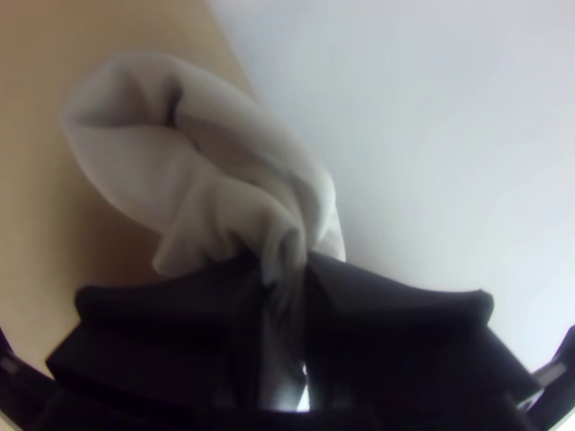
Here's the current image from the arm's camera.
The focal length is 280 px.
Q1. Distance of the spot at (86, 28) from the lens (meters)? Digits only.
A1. 0.213

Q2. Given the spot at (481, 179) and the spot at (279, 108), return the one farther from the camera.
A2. spot at (279, 108)

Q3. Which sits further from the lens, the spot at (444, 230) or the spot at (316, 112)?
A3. spot at (316, 112)

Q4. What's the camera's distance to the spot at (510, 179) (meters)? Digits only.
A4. 0.382

